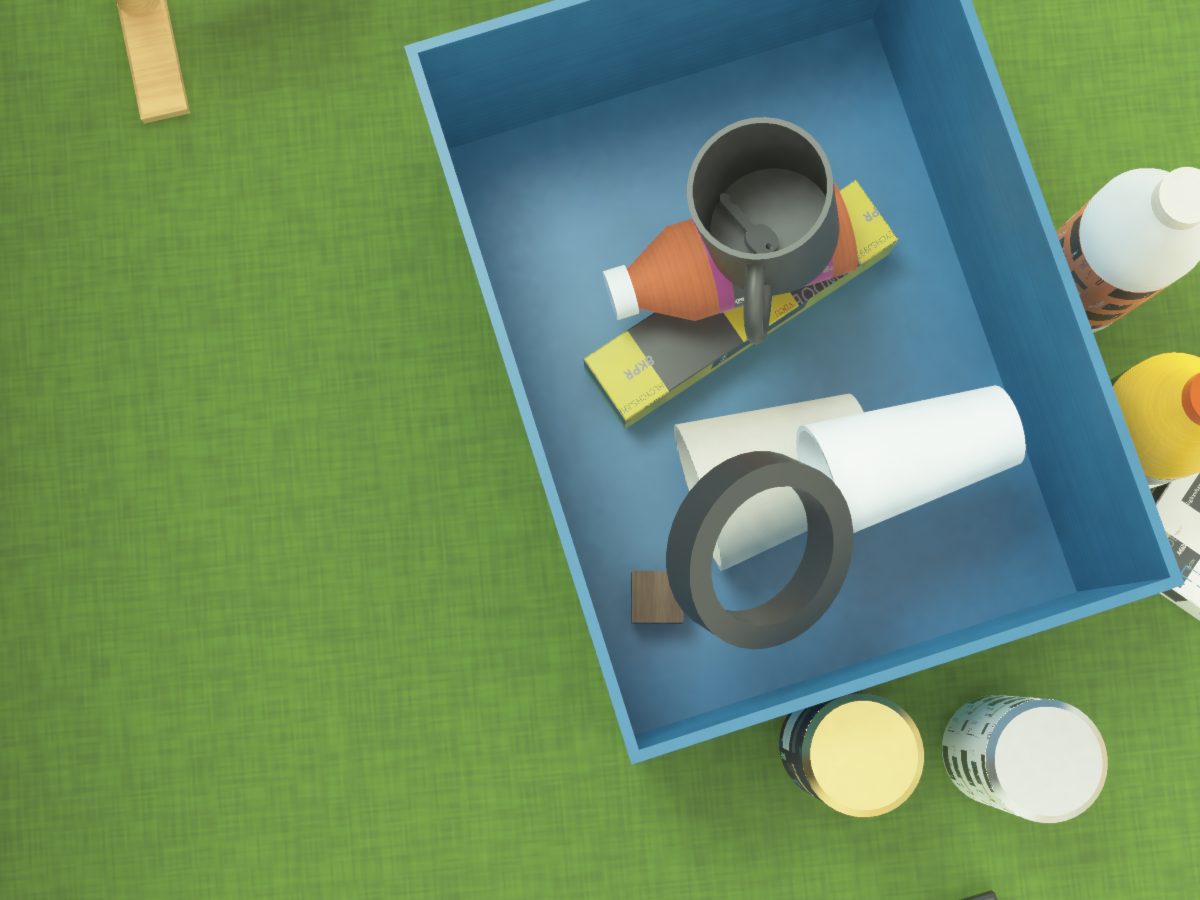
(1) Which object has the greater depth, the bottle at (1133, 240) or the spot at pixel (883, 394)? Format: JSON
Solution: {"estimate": "spot at pixel (883, 394)"}
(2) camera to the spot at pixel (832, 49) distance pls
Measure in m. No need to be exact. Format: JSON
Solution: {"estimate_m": 1.05}
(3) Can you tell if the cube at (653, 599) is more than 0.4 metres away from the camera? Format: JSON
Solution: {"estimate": true}
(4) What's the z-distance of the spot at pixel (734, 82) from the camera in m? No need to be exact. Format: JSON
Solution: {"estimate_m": 1.05}
